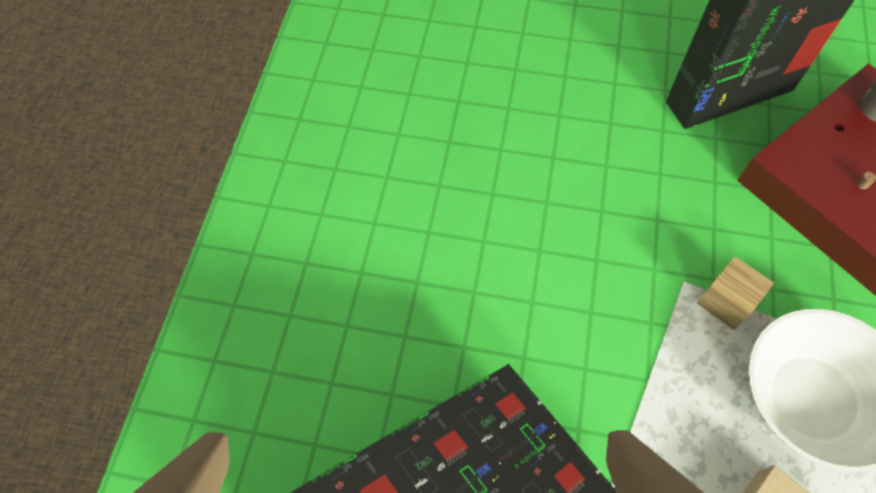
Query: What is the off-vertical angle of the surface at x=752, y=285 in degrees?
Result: 90°
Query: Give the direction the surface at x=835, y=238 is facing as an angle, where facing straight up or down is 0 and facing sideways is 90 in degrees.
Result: 90°
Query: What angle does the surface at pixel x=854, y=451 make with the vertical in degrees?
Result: 41°
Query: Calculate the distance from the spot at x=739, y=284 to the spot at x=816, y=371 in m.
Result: 0.083 m
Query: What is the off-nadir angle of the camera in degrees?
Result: 27°
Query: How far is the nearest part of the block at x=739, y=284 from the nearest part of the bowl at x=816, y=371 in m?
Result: 0.013 m
